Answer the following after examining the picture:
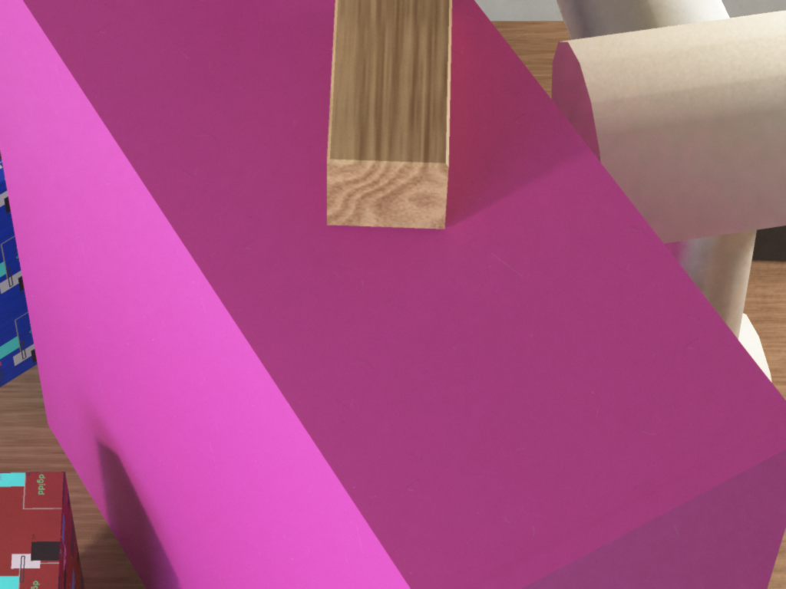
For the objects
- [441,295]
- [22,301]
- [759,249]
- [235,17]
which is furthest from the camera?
[759,249]

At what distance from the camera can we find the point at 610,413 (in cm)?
113.6

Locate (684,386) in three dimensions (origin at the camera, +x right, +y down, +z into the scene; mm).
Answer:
(127, 40, 1145)

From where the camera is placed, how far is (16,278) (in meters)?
1.645

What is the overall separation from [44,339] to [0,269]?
0.065 meters

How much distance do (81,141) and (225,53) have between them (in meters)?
0.088

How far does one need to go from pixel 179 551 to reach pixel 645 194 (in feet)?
1.238

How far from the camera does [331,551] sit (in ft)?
3.868

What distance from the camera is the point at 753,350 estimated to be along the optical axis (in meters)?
1.493

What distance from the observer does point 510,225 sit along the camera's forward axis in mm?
1190

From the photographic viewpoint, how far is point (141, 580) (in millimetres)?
1648

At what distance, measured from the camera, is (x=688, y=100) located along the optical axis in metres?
1.286

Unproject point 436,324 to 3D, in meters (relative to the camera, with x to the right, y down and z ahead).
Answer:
(0.019, 0.013, 1.160)

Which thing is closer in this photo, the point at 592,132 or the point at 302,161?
the point at 302,161

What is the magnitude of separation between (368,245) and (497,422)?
108 mm

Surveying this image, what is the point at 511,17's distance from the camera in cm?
287.1

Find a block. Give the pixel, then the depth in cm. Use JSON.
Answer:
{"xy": [389, 113], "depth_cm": 116.1}
